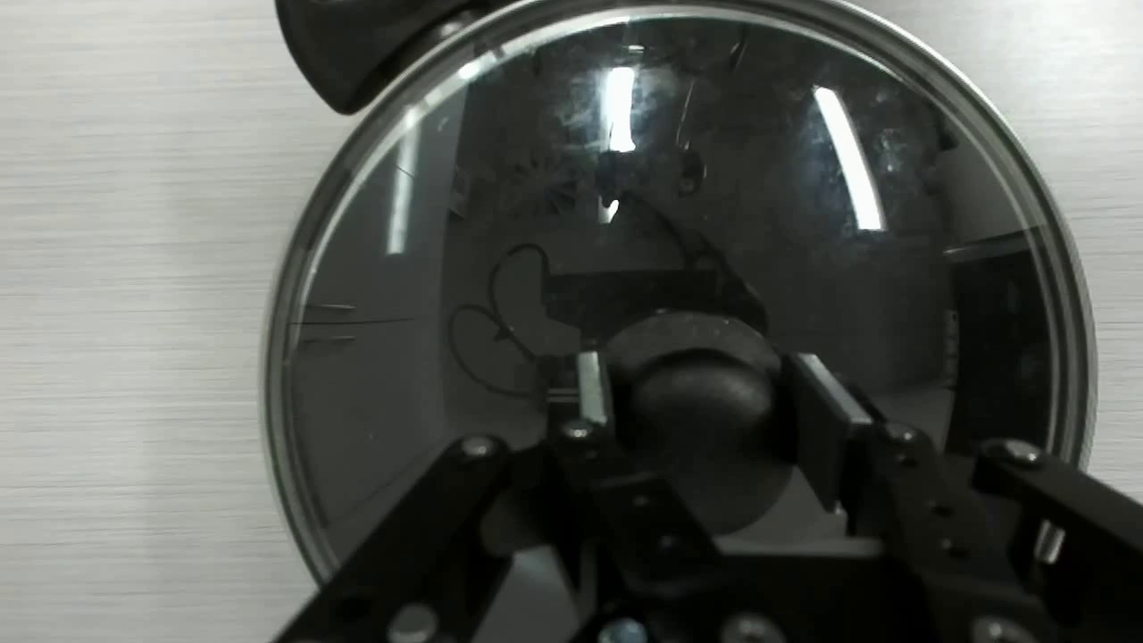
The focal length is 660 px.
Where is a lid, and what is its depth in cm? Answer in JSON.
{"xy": [648, 162], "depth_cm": 19.0}
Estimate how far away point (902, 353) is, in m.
0.20
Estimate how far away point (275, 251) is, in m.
0.32
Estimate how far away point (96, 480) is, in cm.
32.9
